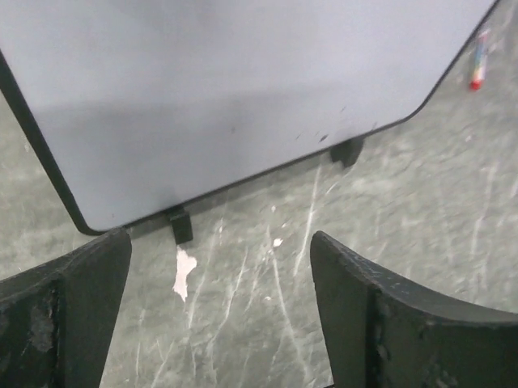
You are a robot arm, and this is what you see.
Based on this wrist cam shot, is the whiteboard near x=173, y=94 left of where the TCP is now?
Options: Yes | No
Yes

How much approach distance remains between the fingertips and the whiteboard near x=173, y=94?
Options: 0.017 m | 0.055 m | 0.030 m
0.055 m

